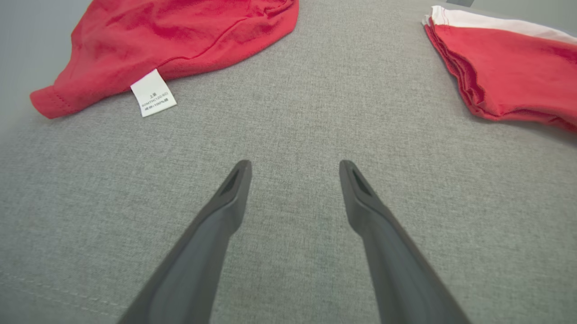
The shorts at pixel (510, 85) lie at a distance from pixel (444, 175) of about 10.9 cm.
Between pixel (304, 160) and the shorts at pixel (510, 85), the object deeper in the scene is the shorts at pixel (510, 85).
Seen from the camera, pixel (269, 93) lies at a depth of 17.8 cm.
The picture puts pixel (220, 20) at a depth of 19.4 cm.
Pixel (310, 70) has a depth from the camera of 19.6 cm.
